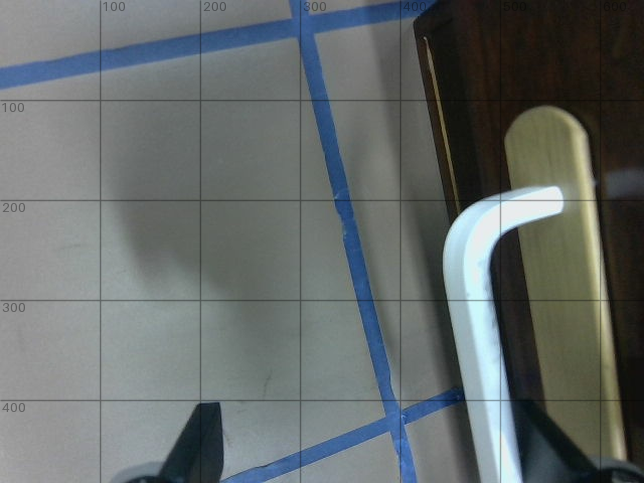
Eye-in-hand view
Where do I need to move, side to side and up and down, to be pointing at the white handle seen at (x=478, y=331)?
Aligning the claw with the white handle seen at (x=478, y=331) in the gripper frame takes 4.0 cm to the right and 2.7 cm up.
